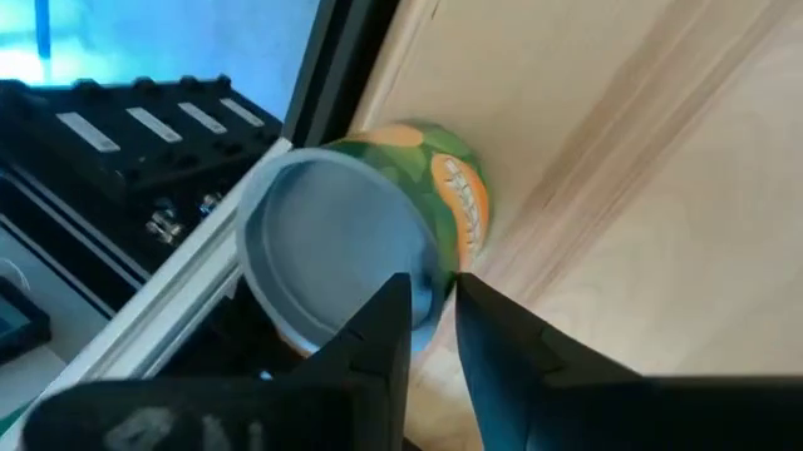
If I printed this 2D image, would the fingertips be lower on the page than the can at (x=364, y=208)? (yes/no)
yes
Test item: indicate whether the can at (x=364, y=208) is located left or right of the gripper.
left
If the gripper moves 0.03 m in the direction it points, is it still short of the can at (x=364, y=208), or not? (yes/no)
no
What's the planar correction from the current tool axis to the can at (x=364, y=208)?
left by 0.021 m, then up by 0.020 m
